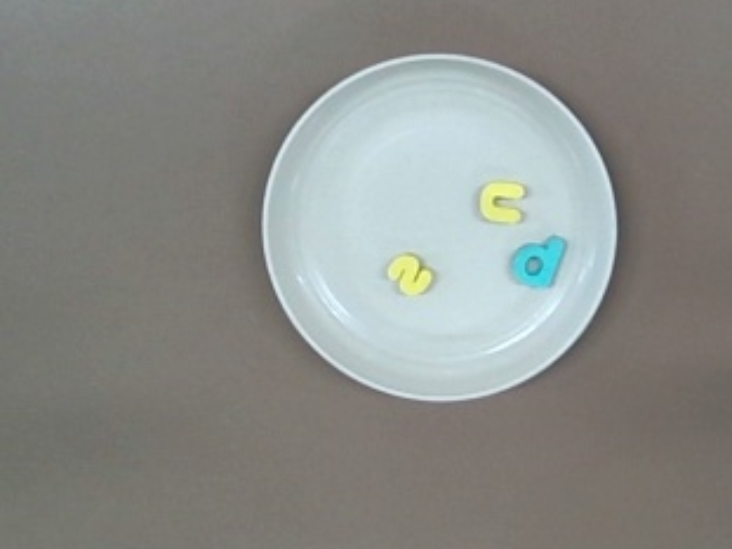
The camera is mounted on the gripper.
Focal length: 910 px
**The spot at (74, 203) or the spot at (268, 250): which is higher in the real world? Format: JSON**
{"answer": "spot at (268, 250)"}

